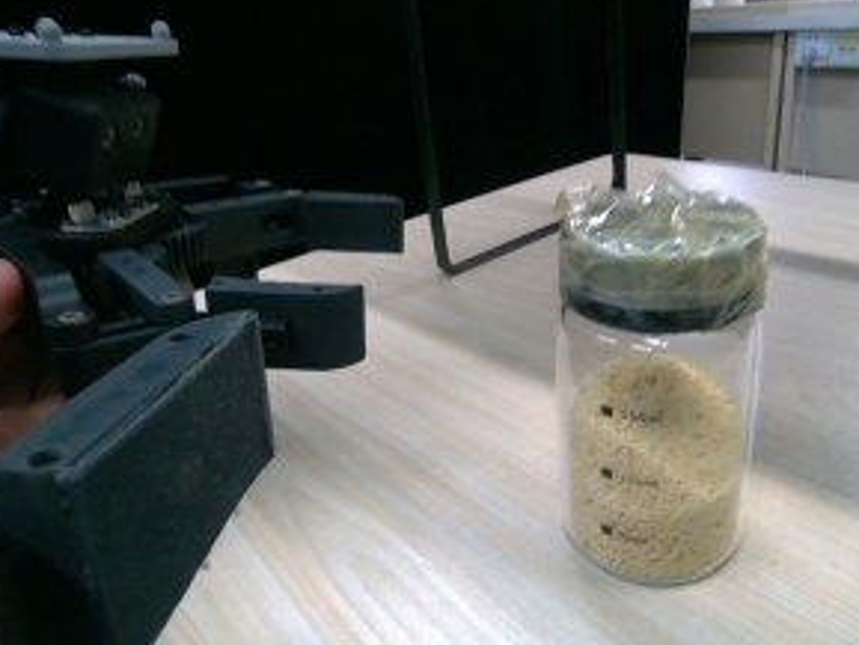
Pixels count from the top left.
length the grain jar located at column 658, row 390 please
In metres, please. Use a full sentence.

The actual length of the grain jar located at column 658, row 390 is close to 0.120 metres.

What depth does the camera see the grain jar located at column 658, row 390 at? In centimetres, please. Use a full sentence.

The distance from the camera to the grain jar located at column 658, row 390 is 16.8 centimetres.

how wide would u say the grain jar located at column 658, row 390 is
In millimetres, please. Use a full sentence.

The estimated width of the grain jar located at column 658, row 390 is 57 millimetres.

